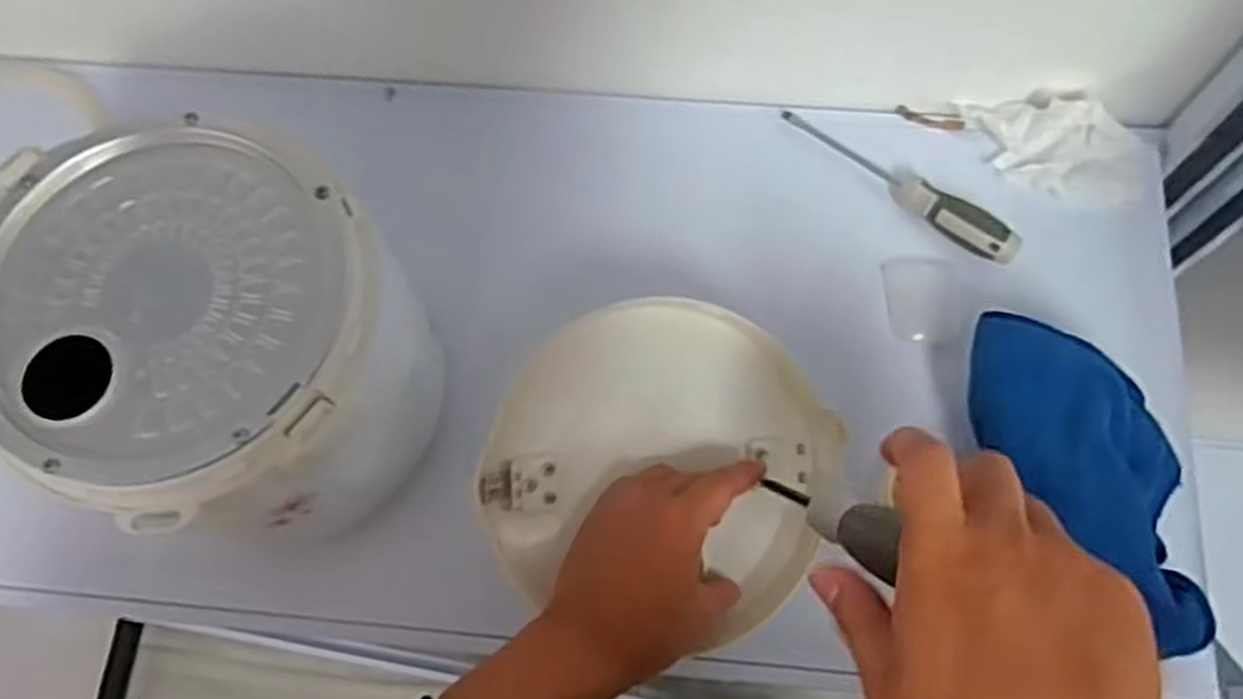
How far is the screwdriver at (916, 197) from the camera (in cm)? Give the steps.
Edge pixels: (784, 111), (1015, 256)
Actual size parallel to the image plane ≈ 19.0 cm
Apparent size = √((1015 − 784)² + (256 − 111)²) = 273 px
Focal length ≈ 920 px
Depth = focal length × actual size ÷ apparent size = 920 × 19.0 ÷ 273 = 64.0 cm
